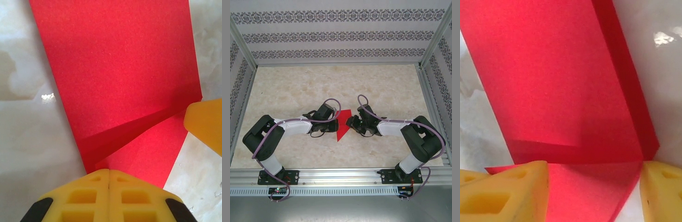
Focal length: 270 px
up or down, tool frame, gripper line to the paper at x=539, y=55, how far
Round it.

Up 3 cm

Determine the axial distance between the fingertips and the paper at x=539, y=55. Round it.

3 cm

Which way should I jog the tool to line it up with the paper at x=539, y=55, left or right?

Left

